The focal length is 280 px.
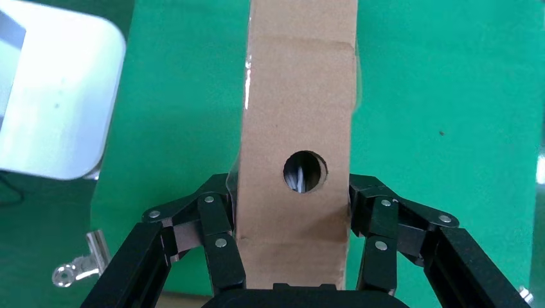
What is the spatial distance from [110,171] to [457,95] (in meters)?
0.496

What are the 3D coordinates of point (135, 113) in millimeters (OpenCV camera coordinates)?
(-188, -59, 377)

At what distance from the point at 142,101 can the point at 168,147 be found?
0.239 ft

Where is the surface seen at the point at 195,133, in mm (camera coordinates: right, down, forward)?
(-106, -32, 378)

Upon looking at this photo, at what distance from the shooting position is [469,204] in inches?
15.10

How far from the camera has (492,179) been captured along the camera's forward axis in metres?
0.388

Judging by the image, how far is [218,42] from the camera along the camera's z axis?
1.272 feet

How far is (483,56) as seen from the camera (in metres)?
0.408

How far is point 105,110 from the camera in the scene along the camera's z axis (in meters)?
0.378

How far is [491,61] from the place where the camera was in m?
0.407

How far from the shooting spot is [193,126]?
0.378m

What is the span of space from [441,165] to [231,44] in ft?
1.110

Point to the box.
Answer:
[299,95]

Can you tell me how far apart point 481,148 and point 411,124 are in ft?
0.342

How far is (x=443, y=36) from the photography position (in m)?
0.412
